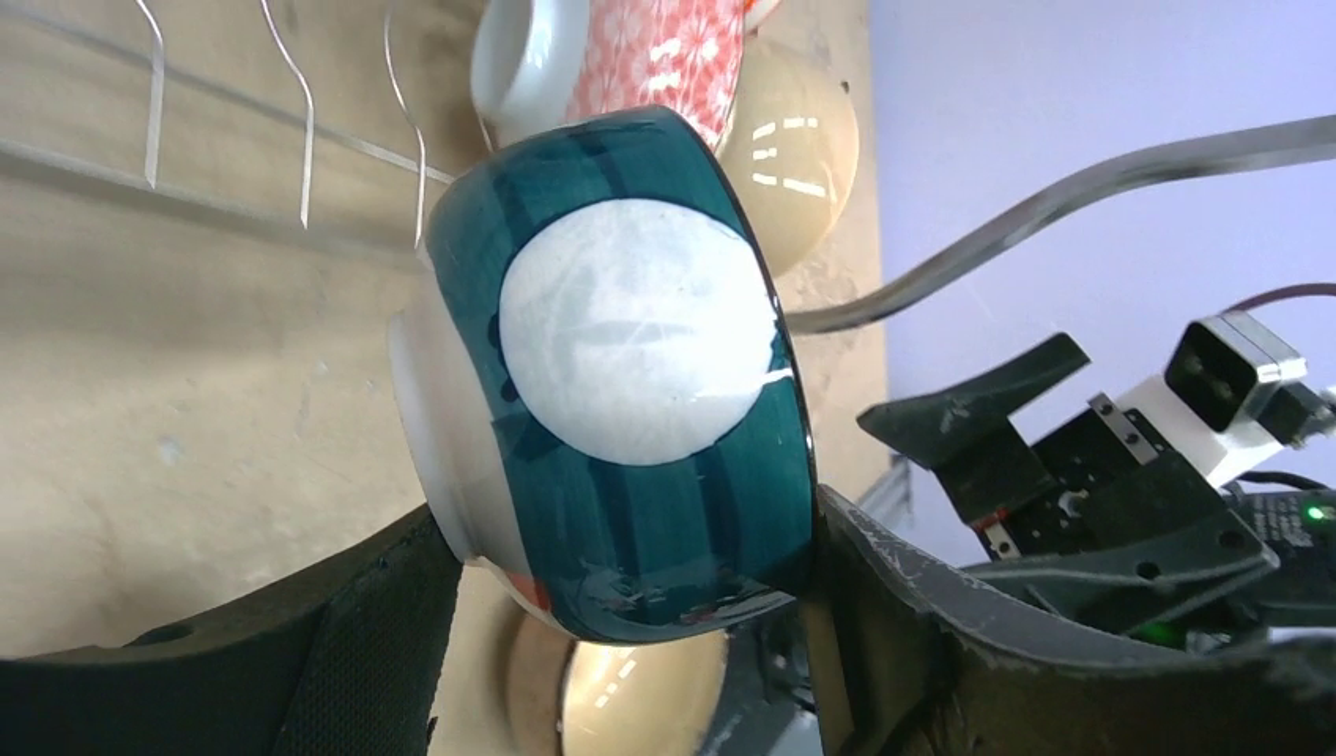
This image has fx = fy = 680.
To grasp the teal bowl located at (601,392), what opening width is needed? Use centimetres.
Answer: 6.4
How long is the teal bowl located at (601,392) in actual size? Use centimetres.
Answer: 8.9
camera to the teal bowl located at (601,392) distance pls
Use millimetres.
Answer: 100
